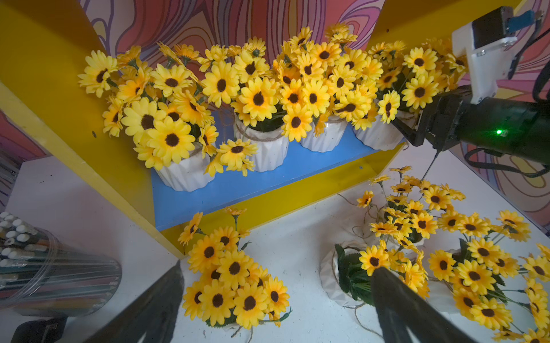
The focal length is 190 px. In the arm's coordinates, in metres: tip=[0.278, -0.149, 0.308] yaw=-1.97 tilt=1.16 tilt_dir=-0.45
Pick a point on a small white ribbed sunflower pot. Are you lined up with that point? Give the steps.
Small white ribbed sunflower pot: at (184, 176)
Going straight down, the gripper lands at: (261, 309)
Gap right in the picture ≈ -0.110 m
Gap up in the picture ≈ 0.136 m
Picture right, in the arm's axes = (cos(yaw), sin(yaw)) = (cos(-1.97), sin(-1.97)) = (-0.389, -0.921)
Picture up, in the arm's axes = (-sin(yaw), cos(yaw)) = (0.921, -0.389)
Move = gap right × picture right + gap up × picture up = -0.110 × (-0.389, -0.921) + 0.136 × (0.921, -0.389) = (0.168, 0.048) m
Goal = tip + move = (0.278, -0.149) + (0.168, 0.048) = (0.446, -0.101) m
Length of the move = √(0.168² + 0.048²) = 0.175 m
Lined up (within 0.02 m)? 0.175 ≥ 0.02, so no
